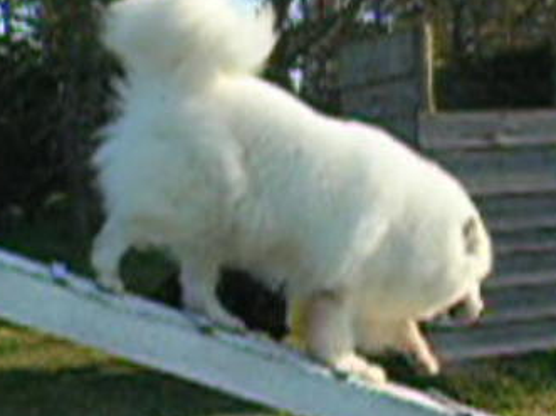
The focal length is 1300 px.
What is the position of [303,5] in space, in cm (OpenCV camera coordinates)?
(25, -195, 1263)

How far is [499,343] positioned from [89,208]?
23.9 ft

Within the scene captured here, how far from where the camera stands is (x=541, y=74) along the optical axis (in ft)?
42.5

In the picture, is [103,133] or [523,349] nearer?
[103,133]

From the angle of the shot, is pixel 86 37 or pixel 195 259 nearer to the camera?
pixel 195 259

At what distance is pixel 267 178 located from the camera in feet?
10.3

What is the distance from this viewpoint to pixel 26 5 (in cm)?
1212

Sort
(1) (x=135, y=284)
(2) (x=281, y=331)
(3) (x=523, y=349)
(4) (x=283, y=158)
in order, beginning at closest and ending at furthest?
1. (4) (x=283, y=158)
2. (2) (x=281, y=331)
3. (3) (x=523, y=349)
4. (1) (x=135, y=284)

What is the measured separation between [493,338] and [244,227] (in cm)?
534

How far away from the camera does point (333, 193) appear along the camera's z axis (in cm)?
313

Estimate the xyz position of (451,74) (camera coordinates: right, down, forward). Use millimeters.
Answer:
(1701, -1313, 12752)

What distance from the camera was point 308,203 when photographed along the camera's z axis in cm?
312

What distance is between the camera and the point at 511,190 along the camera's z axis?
26.9 ft

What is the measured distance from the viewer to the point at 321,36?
1173 centimetres

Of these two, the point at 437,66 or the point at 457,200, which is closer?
the point at 457,200

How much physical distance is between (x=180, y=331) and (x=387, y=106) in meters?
5.29

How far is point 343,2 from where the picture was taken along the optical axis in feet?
41.2

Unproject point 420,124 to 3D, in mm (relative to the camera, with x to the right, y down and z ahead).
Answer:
(853, -497, 7752)

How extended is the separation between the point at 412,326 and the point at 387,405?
2.02ft

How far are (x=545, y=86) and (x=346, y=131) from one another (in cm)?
996

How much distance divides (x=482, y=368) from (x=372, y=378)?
4881mm

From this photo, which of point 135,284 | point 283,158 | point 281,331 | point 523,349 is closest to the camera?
point 283,158

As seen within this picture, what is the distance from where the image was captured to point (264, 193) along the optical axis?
10.3 ft
